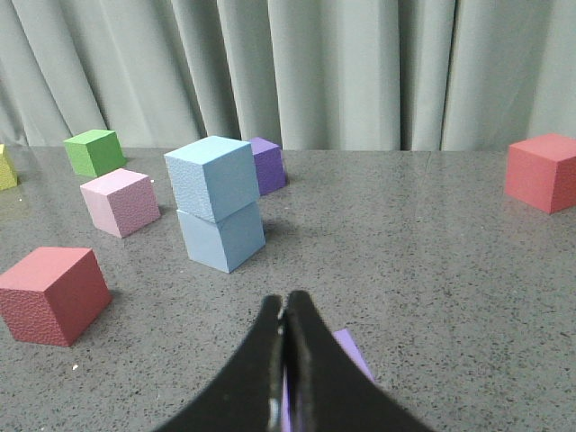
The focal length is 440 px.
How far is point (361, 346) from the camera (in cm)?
34.0
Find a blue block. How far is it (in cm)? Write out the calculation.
Position in the image: (212, 170)
Endpoints: (173, 189), (255, 168)
Span in pixels = sqrt((255 - 173)^2 + (189 - 168)^2) = 85 px
Real span ≈ 8.2 cm
Distance = focal length * real span / span in pixels = 440 * 8.2 / 85 = 42.4 cm
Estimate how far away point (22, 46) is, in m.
0.84
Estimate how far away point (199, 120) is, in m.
0.81
